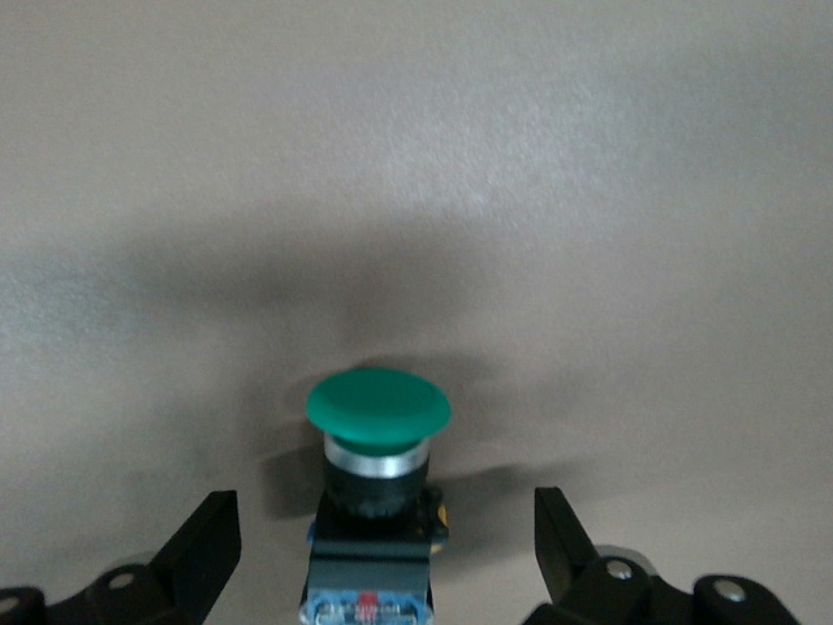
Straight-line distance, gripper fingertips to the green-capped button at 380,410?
about 47 mm

